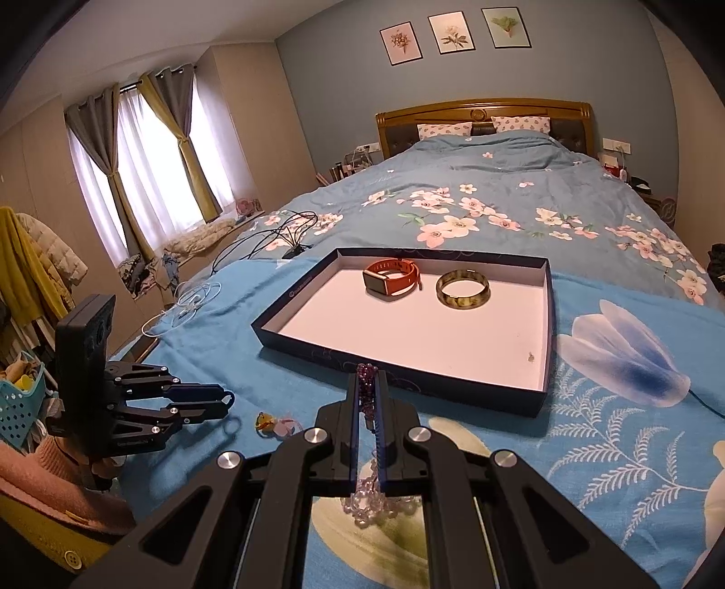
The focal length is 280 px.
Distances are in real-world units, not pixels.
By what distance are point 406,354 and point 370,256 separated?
187 millimetres

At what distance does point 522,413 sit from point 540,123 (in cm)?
205.5

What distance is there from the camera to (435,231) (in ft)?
1.877

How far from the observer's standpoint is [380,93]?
188.6cm

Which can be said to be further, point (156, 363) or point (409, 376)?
point (156, 363)

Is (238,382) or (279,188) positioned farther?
(279,188)

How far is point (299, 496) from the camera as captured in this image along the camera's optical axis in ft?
0.169

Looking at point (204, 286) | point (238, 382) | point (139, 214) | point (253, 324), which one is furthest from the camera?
point (139, 214)

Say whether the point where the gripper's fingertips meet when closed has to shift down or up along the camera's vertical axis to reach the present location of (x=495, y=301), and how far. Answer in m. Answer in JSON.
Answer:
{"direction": "up", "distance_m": 0.050}

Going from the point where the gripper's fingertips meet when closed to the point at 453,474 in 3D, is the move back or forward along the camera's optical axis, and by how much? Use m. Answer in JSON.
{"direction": "back", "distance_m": 0.073}

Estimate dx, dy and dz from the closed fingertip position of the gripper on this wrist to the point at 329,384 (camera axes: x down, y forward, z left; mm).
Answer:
(28, 117, 33)

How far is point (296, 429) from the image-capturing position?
213mm

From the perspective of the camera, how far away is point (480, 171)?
39.35 inches

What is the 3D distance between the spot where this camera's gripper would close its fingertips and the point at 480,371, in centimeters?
12.9

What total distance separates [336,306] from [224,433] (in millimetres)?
199

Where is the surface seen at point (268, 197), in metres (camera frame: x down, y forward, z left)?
(-1.137, 2.435, 0.928)

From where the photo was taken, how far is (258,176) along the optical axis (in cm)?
227.4

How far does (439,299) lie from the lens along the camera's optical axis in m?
0.300

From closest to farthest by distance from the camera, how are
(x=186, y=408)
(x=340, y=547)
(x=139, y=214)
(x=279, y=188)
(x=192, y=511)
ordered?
1. (x=192, y=511)
2. (x=340, y=547)
3. (x=186, y=408)
4. (x=139, y=214)
5. (x=279, y=188)

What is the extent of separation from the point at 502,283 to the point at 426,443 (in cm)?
27.8

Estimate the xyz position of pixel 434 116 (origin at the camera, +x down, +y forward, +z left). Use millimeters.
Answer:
(-1570, 1751, -557)

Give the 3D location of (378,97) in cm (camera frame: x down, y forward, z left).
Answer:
(-192.6, 192.7, -12.9)

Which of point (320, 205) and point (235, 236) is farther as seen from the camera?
point (235, 236)

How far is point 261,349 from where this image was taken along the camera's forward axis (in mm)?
313

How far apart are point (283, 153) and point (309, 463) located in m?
2.999

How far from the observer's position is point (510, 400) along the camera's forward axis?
167 mm

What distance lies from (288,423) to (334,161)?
2.950m
